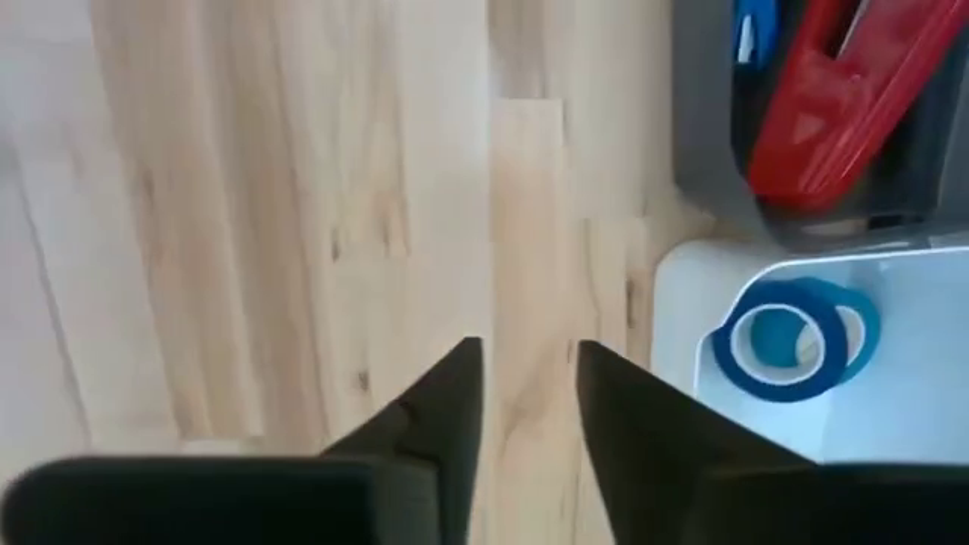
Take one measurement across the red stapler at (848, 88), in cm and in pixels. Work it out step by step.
Physical span ≈ 5.6 cm
Endpoints: (788, 50), (899, 121)
Span in pixels = √((899 - 788)² + (121 - 50)²) = 132 px
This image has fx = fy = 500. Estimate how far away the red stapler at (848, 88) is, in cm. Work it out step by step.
Distance = focal length · physical span / span in pixels = 500 · 5.6 / 132 = 21.2 cm
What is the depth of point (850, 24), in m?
0.214
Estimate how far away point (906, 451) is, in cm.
26.9
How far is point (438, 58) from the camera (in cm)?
23.6
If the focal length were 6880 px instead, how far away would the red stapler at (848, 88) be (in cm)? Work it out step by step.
Distance = focal length · physical span / span in pixels = 6880 · 5.6 / 132 = 291.9 cm
